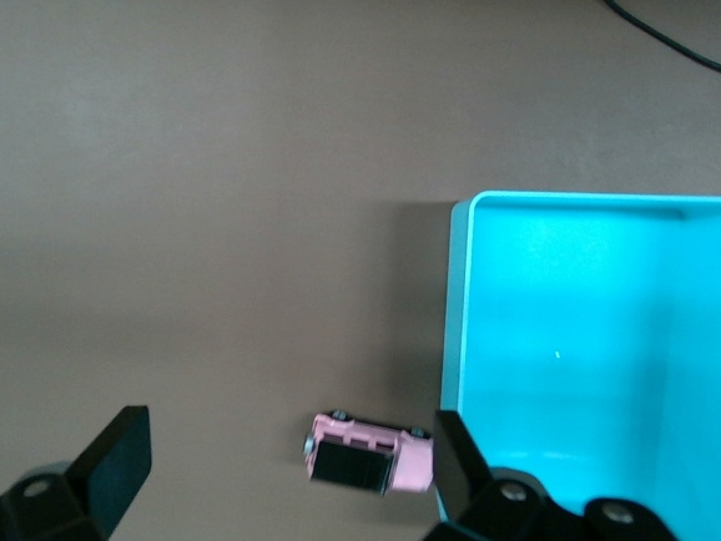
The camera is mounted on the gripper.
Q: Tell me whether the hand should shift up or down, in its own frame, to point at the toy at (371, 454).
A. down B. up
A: A
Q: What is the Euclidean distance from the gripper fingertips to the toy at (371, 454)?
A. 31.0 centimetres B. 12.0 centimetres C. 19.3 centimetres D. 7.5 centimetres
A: A
